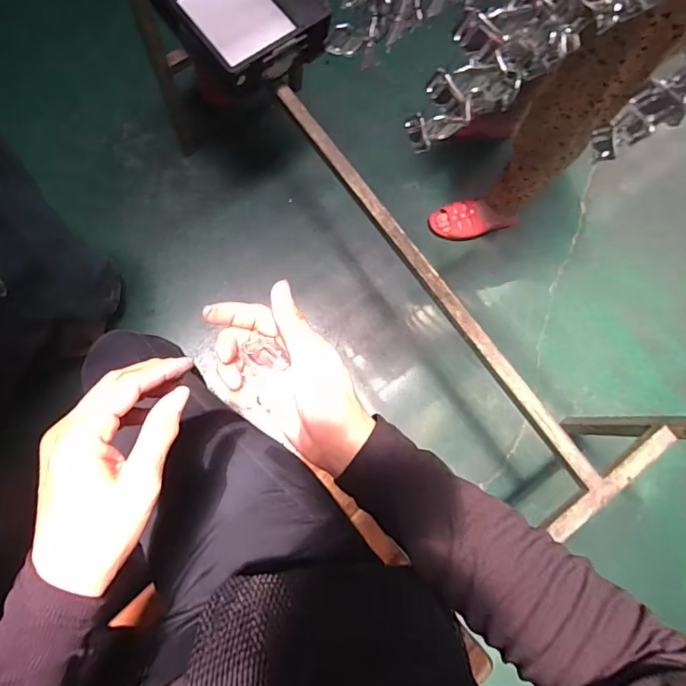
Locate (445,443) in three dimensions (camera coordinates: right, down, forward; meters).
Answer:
(0.240, 0.235, 1.241)

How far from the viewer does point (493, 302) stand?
131.4 centimetres

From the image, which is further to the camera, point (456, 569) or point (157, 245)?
point (157, 245)

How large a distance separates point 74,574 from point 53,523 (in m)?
0.026

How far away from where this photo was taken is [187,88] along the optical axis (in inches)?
44.00

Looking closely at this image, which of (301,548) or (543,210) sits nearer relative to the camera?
(301,548)

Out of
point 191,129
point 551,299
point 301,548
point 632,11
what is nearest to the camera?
point 301,548

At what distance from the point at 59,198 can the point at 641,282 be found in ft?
5.020

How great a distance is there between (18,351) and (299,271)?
0.704m

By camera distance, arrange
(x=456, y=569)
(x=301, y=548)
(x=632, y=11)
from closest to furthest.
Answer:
(x=456, y=569)
(x=301, y=548)
(x=632, y=11)

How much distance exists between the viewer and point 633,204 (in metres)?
1.417

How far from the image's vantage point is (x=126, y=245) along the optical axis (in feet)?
3.764

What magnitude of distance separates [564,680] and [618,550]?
1127mm

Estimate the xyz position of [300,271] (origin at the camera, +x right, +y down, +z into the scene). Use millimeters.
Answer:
(-120, -198, 1255)

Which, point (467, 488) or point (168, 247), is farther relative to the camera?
point (168, 247)

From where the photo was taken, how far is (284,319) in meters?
0.303

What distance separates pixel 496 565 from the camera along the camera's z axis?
311 millimetres

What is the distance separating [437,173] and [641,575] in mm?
1087

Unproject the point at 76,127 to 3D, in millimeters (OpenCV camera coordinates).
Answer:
(-752, -607, 1194)

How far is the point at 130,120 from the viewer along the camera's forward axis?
4.193ft

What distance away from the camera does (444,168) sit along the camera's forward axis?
135.7 cm

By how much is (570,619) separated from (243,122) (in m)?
1.232

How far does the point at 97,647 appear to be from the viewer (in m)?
0.471
